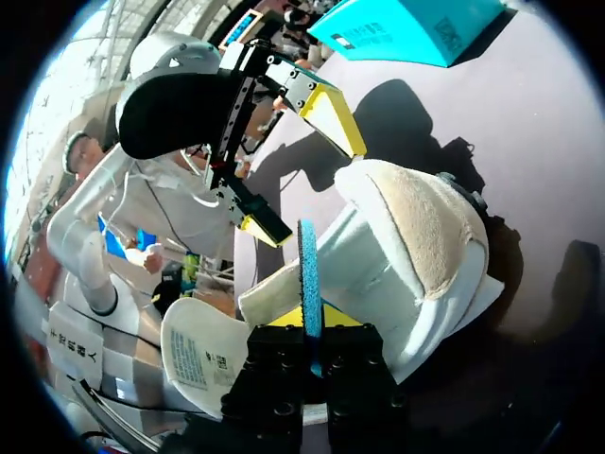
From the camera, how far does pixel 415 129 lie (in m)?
0.184

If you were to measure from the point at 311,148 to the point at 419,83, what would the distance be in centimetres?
23.9

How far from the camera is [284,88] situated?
8.7 centimetres

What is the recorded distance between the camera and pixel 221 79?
0.094 metres

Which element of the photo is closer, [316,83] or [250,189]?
[316,83]

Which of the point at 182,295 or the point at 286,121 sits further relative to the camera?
the point at 182,295

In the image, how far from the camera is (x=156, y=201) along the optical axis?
590 millimetres

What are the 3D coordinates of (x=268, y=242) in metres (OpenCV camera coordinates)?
(-0.036, 0.008, 0.150)

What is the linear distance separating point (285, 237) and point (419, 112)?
211 millimetres

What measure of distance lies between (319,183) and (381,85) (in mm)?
202

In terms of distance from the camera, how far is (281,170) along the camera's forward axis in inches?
18.28

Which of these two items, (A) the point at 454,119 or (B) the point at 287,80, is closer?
(B) the point at 287,80

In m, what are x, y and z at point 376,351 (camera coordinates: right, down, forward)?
(0.024, 0.047, 0.066)

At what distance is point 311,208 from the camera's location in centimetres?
30.5

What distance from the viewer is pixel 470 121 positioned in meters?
0.128

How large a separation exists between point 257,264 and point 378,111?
369mm

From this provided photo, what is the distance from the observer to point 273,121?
6.643 feet

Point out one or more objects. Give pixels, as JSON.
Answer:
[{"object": "insole", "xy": [309, 256]}]
